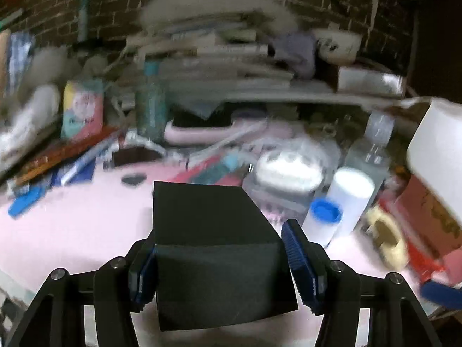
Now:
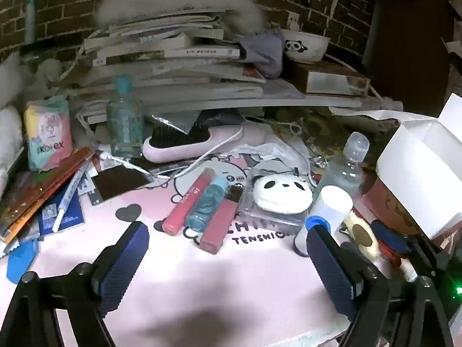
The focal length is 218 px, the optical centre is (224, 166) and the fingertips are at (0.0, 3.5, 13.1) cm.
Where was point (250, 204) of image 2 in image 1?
[257, 185]
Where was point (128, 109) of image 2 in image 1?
[154, 92]
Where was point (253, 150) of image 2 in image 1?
[278, 143]
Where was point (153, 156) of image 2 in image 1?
[172, 137]
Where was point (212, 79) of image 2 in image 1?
[239, 73]
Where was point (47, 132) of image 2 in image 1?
[80, 107]
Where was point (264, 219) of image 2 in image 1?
[269, 203]
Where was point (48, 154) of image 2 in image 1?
[79, 126]
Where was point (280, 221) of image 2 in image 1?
[285, 203]
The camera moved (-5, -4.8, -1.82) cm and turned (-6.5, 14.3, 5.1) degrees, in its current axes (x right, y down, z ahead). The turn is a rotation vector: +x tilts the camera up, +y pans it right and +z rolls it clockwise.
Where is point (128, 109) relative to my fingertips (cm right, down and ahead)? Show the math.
In image 1: (154, 92)
Lens distortion: large, but it mostly cancels out here
Without the rotation = (154, 92) rotated by (6.5, -14.3, -5.1) degrees = (73, 62)
Shift in x = 73 - 128 = -55 px
Pixels from centre = 73 - 224 = -151 px
Depth = (focal length · move right - pixels from centre · move ahead) / shift = (218 · (-5) - (-151) · (-1.82)) / (-55) = (-1090 - 274.82) / (-55) = -1364.82 / (-55) = 24.8 cm
Right of the camera ≈ -12.1 cm
Down from the camera ≈ -7.2 cm
From the fingertips = (right, down, depth) - fingertips = (-12.1, -7.2, 24.8) - (0.0, 3.5, 13.1) = (-12.1, -10.7, 11.7) cm
Between the fingers? no
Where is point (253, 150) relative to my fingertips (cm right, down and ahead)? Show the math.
In image 1: (278, 143)
Lens distortion: small
Without the rotation = (278, 143) rotated by (6.5, -14.3, -5.1) degrees = (220, 116)
Shift in y = 116 - 150 = -34 px
Pixels from centre = 116 - 166 = -50 px
Depth = (focal length · move down - pixels from centre · move ahead) / shift = (218 · (-4.8) - (-50) · (-1.82)) / (-34) = (-1046.4 - 91) / (-34) = -1137.4 / (-34) = 33.5 cm
Right of the camera = (x - centre x) · depth / focal length = (253 - 224) · 33.5 / 218 = 4.5 cm
Down from the camera = (y - centre y) · depth / focal length = (150 - 166) · 33.5 / 218 = -2.5 cm
From the fingertips = (right, down, depth) - fingertips = (4.5, -2.5, 33.5) - (0.0, 3.5, 13.1) = (4.5, -6.0, 20.4) cm
Between the fingers? no
